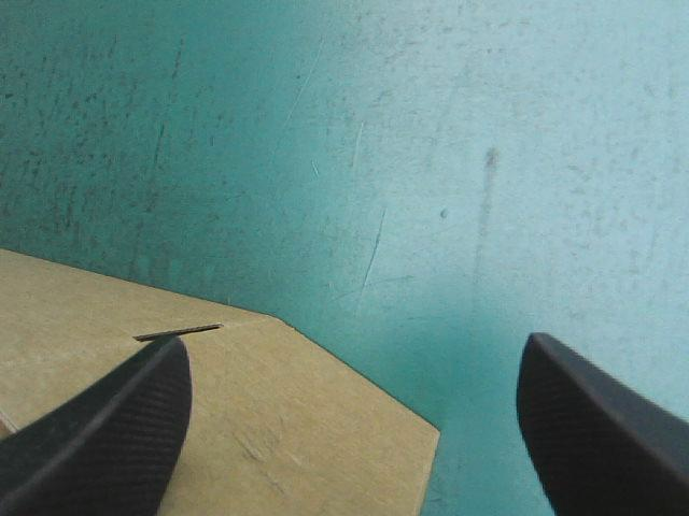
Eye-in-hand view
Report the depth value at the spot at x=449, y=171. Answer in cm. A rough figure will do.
28

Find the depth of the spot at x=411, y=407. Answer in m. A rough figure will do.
0.27

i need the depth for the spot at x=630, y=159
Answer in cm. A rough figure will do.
26

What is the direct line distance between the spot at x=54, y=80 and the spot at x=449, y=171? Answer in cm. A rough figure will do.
26

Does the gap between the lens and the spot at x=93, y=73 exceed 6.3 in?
Yep

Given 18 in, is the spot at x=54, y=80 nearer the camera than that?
Yep

